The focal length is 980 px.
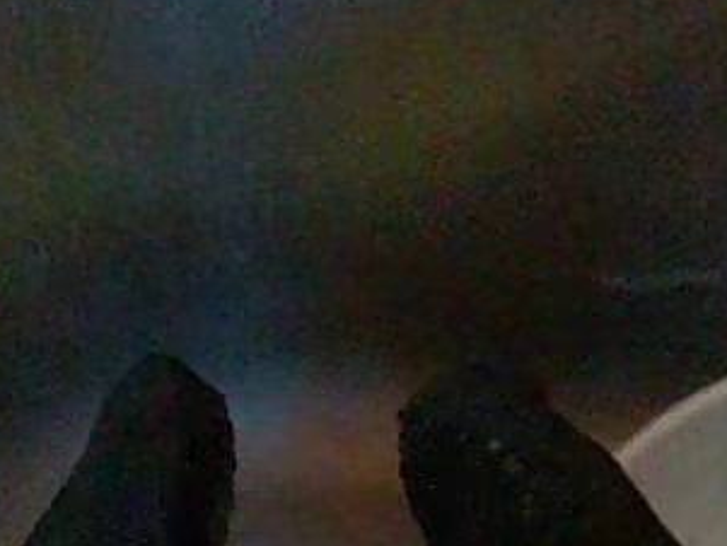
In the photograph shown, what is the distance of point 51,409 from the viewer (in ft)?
0.858

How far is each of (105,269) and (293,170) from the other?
5.7cm

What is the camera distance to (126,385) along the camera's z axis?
0.089 m

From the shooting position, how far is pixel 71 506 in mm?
70

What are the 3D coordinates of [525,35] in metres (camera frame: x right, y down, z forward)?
(0.038, -0.056, 0.242)

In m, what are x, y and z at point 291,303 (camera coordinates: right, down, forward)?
(-0.021, 0.009, 0.274)

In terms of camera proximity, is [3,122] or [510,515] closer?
[510,515]

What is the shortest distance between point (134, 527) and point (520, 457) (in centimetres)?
3.2

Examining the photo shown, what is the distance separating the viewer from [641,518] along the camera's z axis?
2.83 inches

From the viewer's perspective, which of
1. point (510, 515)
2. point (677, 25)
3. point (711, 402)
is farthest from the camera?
point (677, 25)

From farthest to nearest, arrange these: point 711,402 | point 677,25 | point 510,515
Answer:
point 677,25 > point 711,402 > point 510,515

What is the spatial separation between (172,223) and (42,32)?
5.9cm

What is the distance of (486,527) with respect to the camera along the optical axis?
7.9 cm

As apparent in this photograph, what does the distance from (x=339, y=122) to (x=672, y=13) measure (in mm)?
82

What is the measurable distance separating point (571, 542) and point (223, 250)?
202 millimetres

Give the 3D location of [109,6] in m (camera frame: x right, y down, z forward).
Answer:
(-0.060, -0.063, 0.226)

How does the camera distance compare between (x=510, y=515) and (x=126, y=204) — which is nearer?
(x=510, y=515)

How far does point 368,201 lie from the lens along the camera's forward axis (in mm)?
261

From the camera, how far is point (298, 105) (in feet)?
0.804

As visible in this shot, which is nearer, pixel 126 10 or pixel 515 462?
pixel 515 462

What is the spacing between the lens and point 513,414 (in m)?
0.086

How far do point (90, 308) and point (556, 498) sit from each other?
20.5cm

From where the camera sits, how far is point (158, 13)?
0.754ft
